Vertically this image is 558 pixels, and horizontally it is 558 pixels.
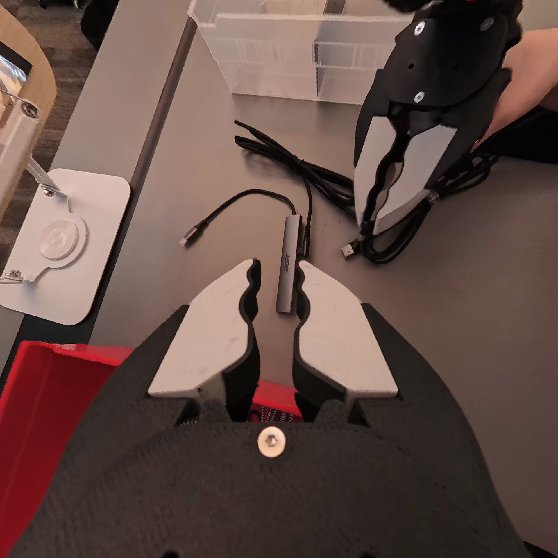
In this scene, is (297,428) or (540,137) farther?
(540,137)

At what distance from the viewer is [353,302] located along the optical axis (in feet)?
0.31

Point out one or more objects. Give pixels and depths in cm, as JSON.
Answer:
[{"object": "counter", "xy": [423, 332], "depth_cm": 25.9}]

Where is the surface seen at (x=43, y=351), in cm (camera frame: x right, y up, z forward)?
(-22.5, -6.9, 22.3)

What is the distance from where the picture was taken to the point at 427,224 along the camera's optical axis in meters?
0.28

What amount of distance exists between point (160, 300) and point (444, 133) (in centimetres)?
33.8

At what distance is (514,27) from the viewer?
137 mm

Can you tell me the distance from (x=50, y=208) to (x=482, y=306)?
59.9 cm

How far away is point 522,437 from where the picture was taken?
22.9cm

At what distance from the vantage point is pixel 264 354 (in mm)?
280

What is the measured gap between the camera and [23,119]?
0.682ft

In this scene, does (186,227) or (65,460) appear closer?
(65,460)

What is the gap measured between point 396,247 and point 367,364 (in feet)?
0.78

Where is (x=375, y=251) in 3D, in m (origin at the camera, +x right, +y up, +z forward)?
(0.114, 0.033, 0.275)

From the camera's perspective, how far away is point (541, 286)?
0.818ft

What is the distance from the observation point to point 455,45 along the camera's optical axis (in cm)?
15.1

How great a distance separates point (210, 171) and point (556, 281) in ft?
1.42

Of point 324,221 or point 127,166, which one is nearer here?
point 324,221
